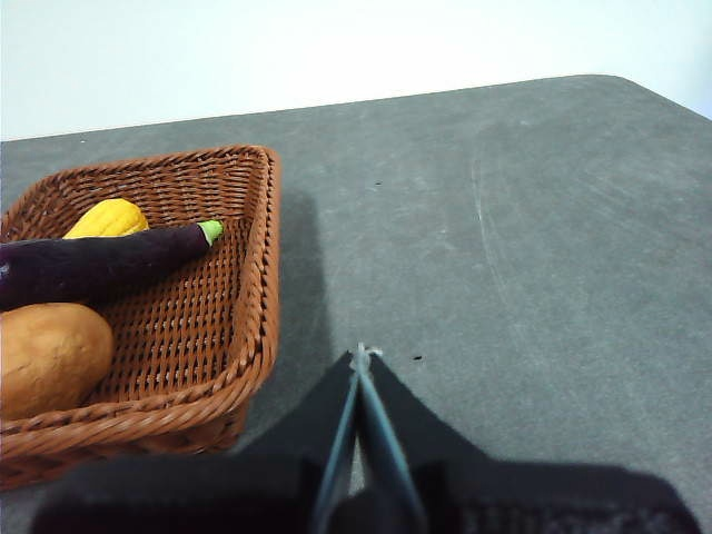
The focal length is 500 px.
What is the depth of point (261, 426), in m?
0.26
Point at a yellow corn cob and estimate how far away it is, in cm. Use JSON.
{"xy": [115, 217], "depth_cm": 35.1}
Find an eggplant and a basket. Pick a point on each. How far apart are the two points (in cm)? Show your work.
Eggplant: at (85, 267), depth ≈ 28.5 cm
Basket: at (196, 333), depth ≈ 30.9 cm
Offset in the image plane ≈ 6.8 cm
Depth offset = 30.9 - 28.5 = 2.4 cm
Straight-line distance = √(offset in the image plane² + depth offset²) = √(6.8² + 2.4²) = 7.2 cm
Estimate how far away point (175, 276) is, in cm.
35.9
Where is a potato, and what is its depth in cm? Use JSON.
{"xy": [58, 345], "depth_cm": 23.6}
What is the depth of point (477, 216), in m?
0.42
